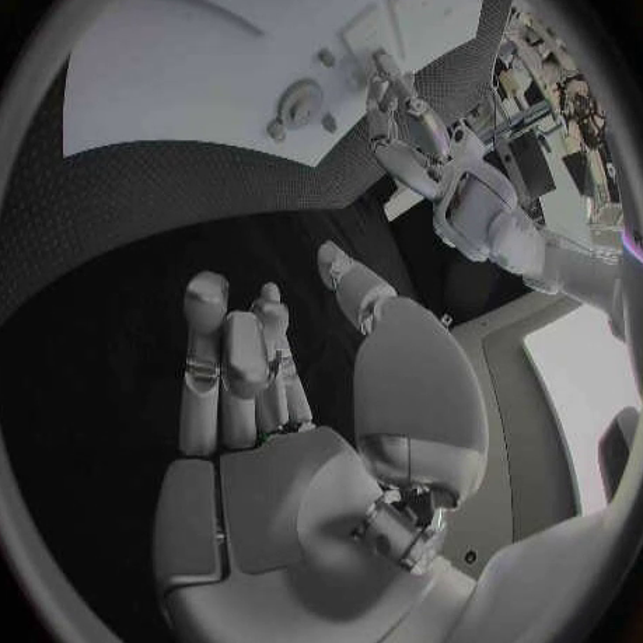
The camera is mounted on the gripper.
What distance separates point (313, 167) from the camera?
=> about 34.8 centimeters
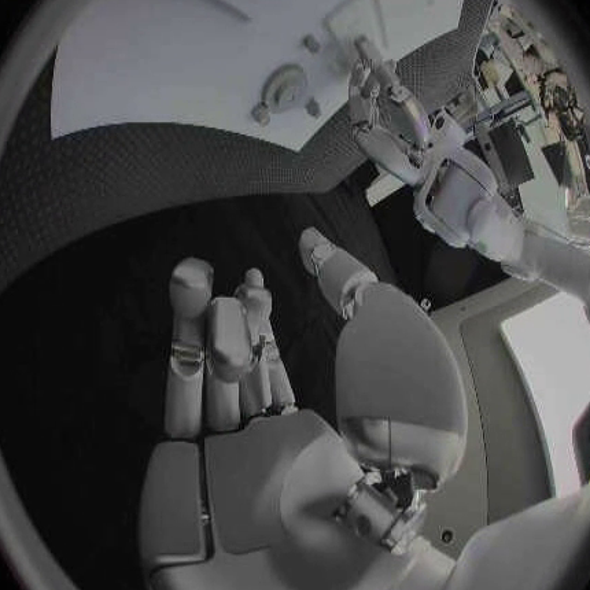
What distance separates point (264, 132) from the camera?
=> about 24.7 centimeters
